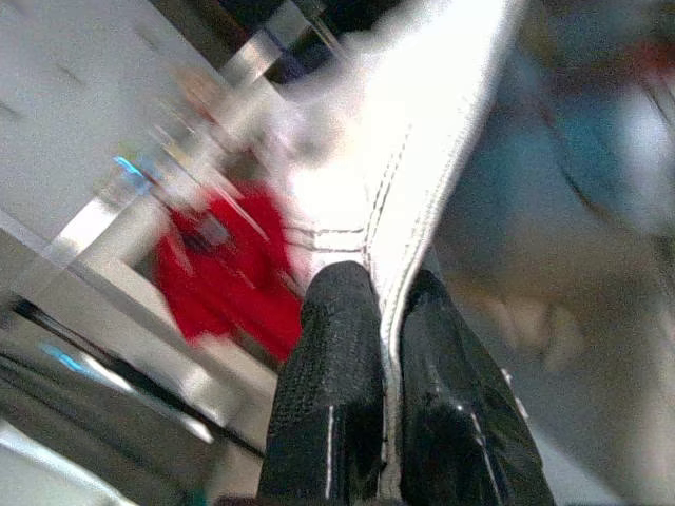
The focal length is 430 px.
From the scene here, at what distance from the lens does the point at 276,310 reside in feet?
2.670

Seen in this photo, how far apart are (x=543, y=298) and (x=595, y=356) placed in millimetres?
147

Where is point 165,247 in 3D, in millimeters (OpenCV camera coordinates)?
(-315, -14, 771)

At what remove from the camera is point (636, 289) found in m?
0.832

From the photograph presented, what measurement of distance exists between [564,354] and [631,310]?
15.5cm

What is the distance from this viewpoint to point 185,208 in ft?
2.399

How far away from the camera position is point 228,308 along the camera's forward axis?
833mm

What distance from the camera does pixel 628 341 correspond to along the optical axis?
82.8 cm

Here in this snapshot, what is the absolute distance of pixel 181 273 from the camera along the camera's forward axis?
31.38 inches

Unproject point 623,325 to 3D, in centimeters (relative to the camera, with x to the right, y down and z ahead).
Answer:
(55.9, 13.8, 83.2)

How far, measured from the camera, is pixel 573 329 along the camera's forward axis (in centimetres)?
84.4

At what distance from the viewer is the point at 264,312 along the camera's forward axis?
81.8 cm

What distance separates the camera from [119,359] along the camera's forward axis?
73.8 centimetres

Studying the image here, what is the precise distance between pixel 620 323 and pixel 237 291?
0.748 meters

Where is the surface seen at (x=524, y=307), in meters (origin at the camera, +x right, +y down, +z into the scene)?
(0.376, 0.106, 0.865)
